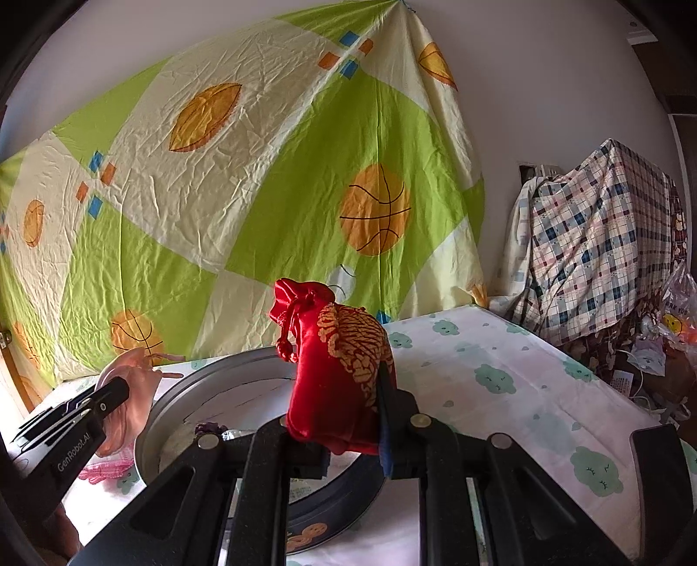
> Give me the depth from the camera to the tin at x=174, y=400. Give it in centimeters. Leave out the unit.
27.2
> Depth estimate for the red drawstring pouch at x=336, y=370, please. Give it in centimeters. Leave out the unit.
8.6
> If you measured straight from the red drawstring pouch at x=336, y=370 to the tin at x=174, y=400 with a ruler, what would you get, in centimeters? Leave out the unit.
30.9
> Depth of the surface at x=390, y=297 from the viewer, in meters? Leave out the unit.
0.516
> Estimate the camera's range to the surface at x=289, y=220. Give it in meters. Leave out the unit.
0.447
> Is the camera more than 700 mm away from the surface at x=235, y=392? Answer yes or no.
No.
